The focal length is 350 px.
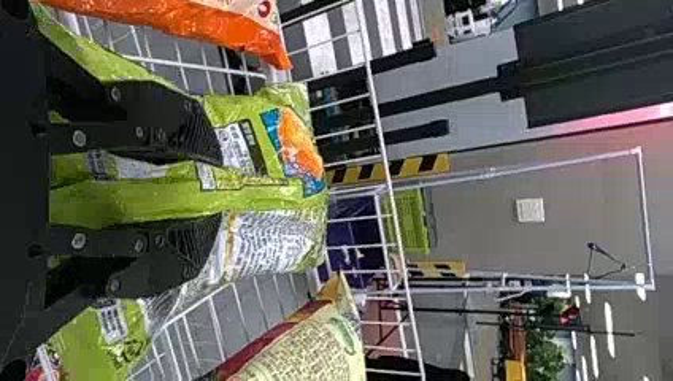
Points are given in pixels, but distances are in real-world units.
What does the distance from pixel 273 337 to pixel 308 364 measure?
1.21 inches

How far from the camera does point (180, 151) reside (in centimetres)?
15.9

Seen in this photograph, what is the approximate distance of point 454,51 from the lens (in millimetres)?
1717

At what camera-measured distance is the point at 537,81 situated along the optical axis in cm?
99.1

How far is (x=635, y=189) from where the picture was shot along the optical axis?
1.57 meters

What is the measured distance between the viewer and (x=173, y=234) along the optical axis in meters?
0.16

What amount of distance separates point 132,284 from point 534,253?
2008 mm

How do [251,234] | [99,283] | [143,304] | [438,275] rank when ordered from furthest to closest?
[438,275], [251,234], [143,304], [99,283]

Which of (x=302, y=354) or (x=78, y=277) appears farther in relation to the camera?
(x=302, y=354)

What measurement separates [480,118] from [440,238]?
71.3 centimetres

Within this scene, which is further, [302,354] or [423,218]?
[423,218]

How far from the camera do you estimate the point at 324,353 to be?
249 millimetres

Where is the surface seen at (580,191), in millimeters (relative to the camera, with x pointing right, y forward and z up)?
(1185, 1658, -10)

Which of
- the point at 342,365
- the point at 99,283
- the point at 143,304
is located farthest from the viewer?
the point at 342,365

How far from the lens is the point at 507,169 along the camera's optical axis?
165.5cm

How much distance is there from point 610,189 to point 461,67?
35.97 inches

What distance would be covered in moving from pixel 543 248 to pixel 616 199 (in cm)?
39.4

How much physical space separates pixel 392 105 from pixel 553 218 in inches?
44.28

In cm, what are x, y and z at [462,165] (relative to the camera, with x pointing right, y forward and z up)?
(69.7, 190.0, 12.9)

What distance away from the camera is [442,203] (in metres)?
1.98

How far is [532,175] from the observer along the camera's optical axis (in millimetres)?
1741

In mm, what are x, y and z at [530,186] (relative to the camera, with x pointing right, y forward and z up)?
(995, 1751, 13)

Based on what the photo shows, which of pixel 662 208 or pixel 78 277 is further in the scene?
pixel 662 208
